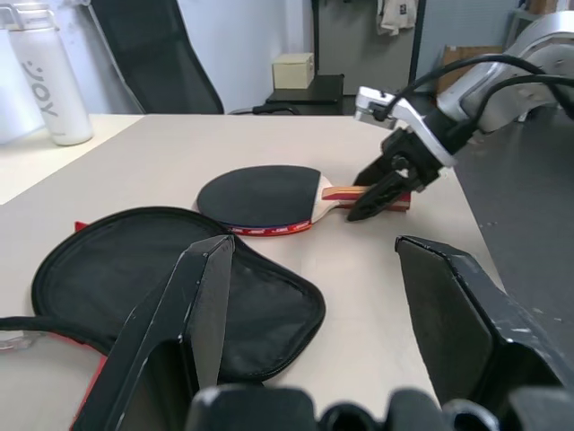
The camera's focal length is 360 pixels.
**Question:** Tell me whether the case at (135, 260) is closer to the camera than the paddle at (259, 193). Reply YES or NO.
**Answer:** YES.

